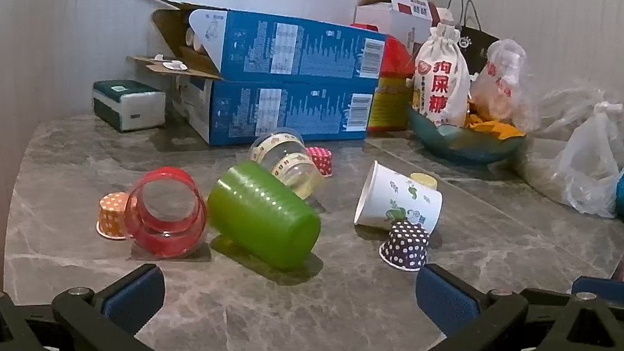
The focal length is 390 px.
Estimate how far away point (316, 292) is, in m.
0.311
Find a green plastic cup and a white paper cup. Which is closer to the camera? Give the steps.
Green plastic cup: at (252, 207), depth ≈ 32.1 cm
White paper cup: at (389, 197), depth ≈ 38.6 cm
Comparison: 32.1 < 38.6
Closer: green plastic cup
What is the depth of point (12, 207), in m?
0.351
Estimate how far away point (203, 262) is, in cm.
32.9
